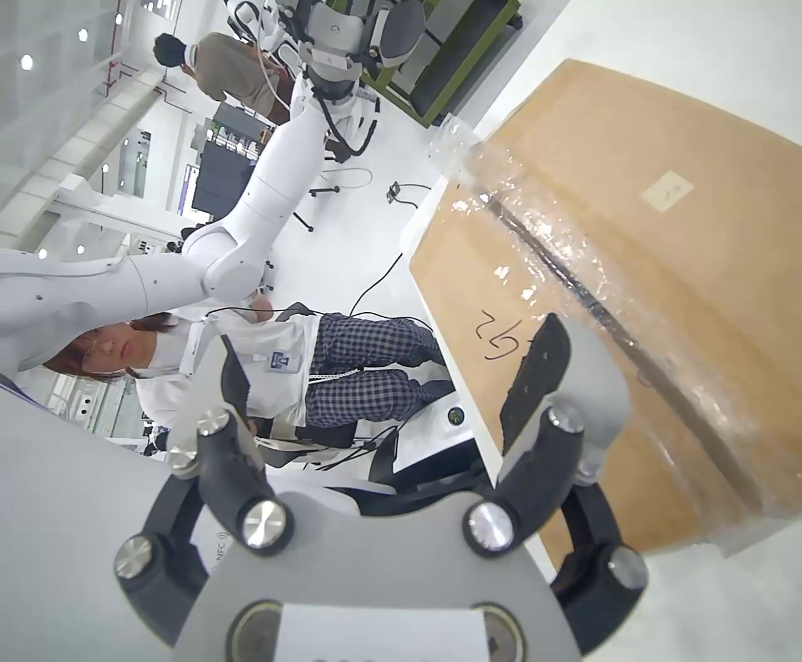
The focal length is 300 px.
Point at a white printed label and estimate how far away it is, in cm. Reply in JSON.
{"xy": [313, 633], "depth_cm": 4.2}
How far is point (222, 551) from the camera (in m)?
0.311
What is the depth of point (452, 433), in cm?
74.5
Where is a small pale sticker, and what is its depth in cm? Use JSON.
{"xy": [669, 189], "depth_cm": 15.6}
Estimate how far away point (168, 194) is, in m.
5.028
